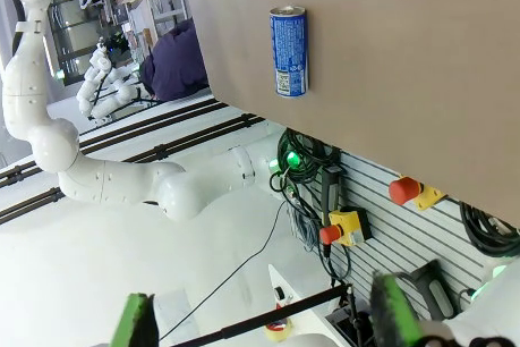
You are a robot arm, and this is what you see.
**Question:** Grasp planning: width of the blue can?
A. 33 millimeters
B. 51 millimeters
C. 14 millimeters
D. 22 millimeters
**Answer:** B.

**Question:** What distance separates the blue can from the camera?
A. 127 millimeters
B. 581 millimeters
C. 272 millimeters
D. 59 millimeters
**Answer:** B.

